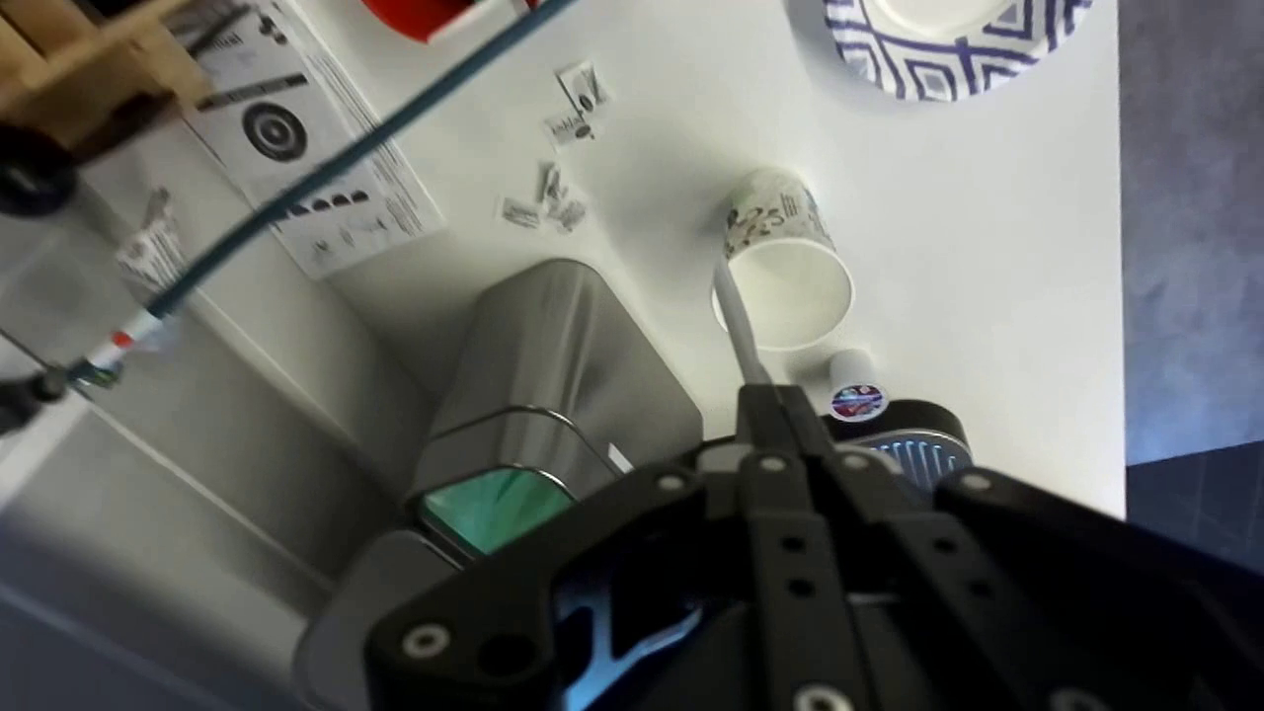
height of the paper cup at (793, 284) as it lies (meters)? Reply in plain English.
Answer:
I'd say 0.112 meters.
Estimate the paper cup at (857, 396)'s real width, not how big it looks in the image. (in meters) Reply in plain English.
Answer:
0.039 meters
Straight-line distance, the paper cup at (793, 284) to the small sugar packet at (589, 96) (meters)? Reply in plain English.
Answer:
They're about 0.193 meters apart.
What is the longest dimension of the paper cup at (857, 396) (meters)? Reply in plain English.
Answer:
It measures roughly 0.064 meters.
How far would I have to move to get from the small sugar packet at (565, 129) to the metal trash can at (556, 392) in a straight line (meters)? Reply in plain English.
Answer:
approx 0.187 meters
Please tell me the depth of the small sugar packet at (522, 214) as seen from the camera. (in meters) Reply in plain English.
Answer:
I'd estimate 0.560 meters.
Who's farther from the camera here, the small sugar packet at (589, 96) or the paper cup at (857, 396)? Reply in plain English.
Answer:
The paper cup is the farther one.
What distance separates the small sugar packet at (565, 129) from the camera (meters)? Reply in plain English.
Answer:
I'd say 0.511 meters.
